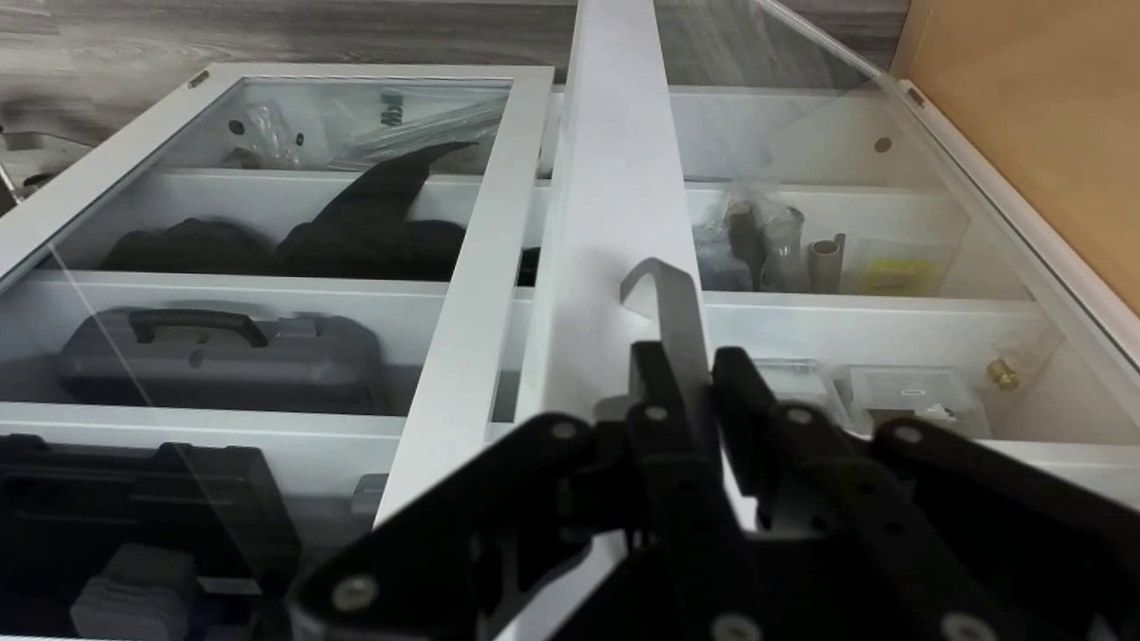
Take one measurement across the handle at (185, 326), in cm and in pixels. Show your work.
Actual size ~ 14.2 cm
Edge pixels: (131, 325), (260, 329)
Apparent size = sqrt((260 - 131)**2 + (329 - 325)**2) = 129 px
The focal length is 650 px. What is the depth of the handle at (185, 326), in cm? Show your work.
Distance = focal length * actual size / apparent size = 650 * 14.2 / 129 = 71.6 cm
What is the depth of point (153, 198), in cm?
91.8
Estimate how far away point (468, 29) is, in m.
1.202
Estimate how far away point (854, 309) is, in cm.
74.1
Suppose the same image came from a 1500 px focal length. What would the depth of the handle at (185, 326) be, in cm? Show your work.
Distance = focal length * actual size / apparent size = 1500 * 14.2 / 129 = 165.1 cm
